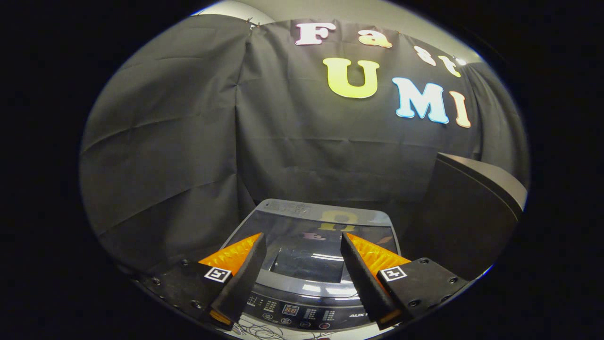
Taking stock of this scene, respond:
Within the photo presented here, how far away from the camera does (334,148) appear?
78.2 cm

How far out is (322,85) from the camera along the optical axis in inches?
27.08

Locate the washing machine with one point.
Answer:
(311, 264)

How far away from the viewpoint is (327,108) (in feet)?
2.39

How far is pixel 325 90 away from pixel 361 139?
35.9 cm

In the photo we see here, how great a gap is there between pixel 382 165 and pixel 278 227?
0.69m

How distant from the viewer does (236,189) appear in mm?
719

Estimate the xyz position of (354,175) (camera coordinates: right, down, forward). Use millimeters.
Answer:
(267, 18, 816)

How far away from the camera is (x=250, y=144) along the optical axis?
709 mm

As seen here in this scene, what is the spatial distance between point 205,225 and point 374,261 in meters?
0.75

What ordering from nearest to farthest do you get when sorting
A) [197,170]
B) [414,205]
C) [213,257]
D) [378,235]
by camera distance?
[213,257]
[378,235]
[197,170]
[414,205]

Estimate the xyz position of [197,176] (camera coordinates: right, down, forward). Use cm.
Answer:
(-47.8, 2.2, 53.8)

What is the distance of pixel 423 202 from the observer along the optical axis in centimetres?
77.2

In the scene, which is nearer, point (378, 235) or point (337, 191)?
point (378, 235)

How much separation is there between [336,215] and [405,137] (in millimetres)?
696

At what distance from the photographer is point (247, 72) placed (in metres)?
0.59

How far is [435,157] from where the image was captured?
671 millimetres
